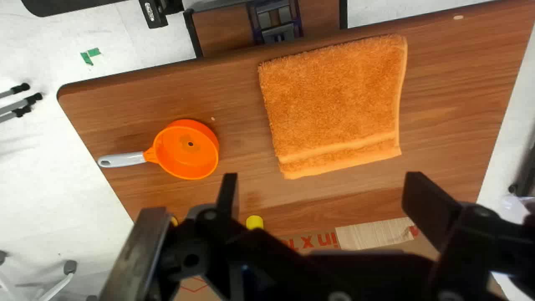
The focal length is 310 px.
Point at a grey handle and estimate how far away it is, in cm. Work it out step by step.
Position in the image: (121, 159)
Edge pixels: (97, 163), (144, 157)
Size in the image = √((144 - 97)² + (163 - 157)²) = 47 px
Actual size ≈ 7.1 cm
Distance = focal length · actual size / size in the image = 310 · 7.1 / 47 = 46.8 cm
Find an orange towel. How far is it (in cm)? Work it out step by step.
Position in the image: (335, 100)
Edge pixels: (268, 122), (401, 93)
Size in the image = √((401 - 268)² + (122 - 93)²) = 136 px
Actual size ≈ 18.0 cm
Distance = focal length · actual size / size in the image = 310 · 18.0 / 136 = 41.0 cm
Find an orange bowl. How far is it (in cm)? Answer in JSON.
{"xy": [188, 156], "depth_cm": 46.1}
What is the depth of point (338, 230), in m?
0.59
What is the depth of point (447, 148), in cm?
48.3
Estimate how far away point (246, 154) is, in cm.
47.2
